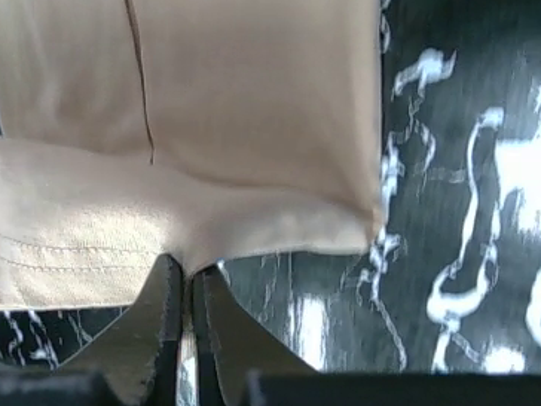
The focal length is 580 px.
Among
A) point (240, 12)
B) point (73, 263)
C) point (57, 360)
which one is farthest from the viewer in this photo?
point (57, 360)

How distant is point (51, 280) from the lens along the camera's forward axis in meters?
0.163

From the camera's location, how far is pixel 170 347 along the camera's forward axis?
0.088 m

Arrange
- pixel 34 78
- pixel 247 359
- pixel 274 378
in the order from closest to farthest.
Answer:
pixel 274 378, pixel 247 359, pixel 34 78

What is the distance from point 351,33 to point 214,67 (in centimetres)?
6.5

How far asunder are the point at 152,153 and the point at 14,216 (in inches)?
5.38

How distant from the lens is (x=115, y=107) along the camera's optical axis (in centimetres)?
29.4

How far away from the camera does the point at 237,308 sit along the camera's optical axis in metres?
0.107

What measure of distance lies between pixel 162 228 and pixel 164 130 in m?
0.155

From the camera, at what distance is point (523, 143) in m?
0.226

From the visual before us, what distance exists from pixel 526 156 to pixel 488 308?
0.242ft

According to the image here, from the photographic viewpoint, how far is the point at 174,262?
5.37 inches

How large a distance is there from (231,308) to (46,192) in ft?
0.269

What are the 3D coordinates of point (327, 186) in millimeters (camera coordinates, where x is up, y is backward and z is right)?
(7, -263, 24)

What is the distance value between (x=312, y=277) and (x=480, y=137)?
10.8 cm

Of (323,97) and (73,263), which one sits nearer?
(73,263)

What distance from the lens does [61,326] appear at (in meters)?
0.420

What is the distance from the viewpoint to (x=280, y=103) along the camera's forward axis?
25.6cm

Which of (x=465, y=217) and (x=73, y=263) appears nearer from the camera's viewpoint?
(x=73, y=263)

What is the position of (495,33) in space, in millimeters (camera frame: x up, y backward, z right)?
(59, -212, 77)

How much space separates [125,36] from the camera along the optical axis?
0.889 ft

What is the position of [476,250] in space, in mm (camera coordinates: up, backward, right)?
(-20, -255, 85)
